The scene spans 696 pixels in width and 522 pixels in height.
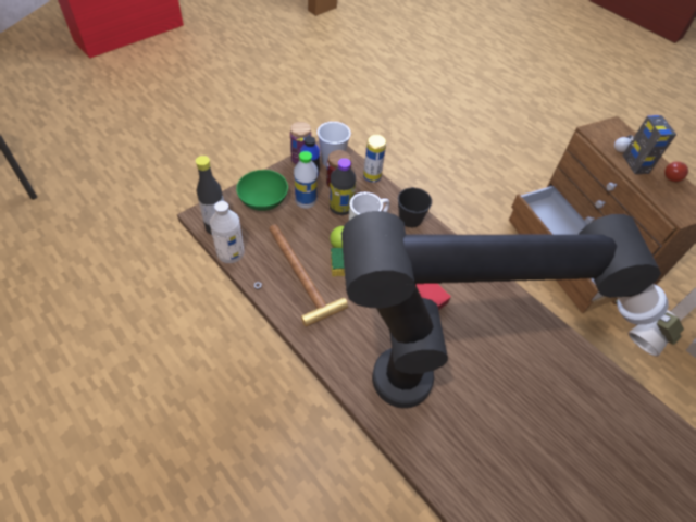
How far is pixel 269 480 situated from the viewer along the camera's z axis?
158.6 cm

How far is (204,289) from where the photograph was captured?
1975 millimetres

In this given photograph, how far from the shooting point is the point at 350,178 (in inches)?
52.73

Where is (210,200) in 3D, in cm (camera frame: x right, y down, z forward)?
(-32.8, -14.4, 126.0)

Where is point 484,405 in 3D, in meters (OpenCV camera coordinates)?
(0.292, 0.308, 1.130)

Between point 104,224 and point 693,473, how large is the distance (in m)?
2.072

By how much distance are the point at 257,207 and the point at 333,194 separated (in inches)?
7.88

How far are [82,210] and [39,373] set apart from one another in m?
0.724

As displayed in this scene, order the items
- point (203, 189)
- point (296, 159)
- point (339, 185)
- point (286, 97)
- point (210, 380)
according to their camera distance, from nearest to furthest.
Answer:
point (203, 189), point (339, 185), point (296, 159), point (210, 380), point (286, 97)

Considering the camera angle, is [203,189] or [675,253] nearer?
[203,189]

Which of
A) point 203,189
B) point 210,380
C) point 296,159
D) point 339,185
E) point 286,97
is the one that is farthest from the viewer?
point 286,97

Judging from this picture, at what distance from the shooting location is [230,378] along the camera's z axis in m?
1.771

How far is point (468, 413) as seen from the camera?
3.662ft

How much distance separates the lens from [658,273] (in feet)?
2.869

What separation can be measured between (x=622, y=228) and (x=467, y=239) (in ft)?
0.973

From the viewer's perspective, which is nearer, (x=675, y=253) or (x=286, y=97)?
(x=675, y=253)

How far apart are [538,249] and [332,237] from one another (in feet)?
1.966

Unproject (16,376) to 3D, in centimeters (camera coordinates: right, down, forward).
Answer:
(-108.6, 38.0, 173.2)

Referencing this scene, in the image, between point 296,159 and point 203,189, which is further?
point 296,159

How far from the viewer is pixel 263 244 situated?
1.356 meters

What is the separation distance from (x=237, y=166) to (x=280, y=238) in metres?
1.147

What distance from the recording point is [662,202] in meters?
1.741

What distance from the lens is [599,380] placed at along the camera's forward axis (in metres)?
1.181
